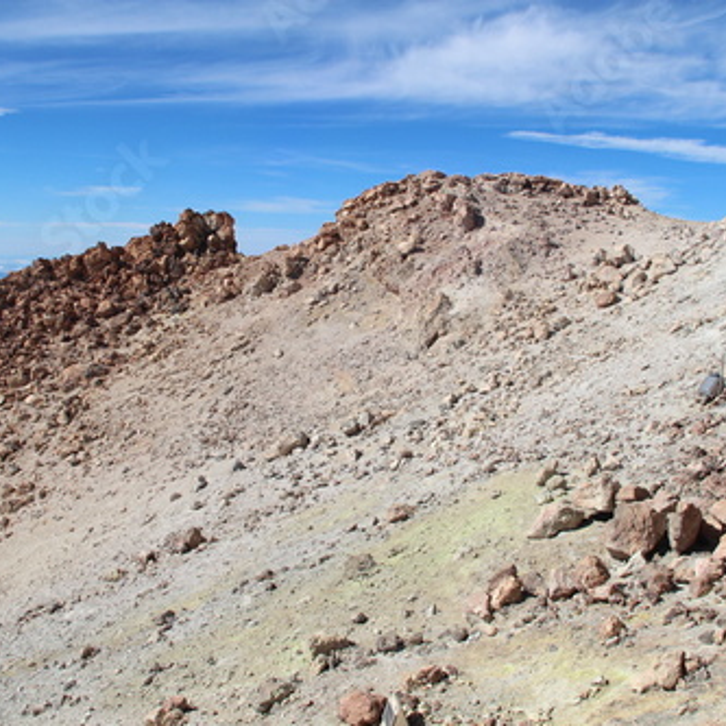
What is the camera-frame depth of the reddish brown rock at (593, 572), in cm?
710.5
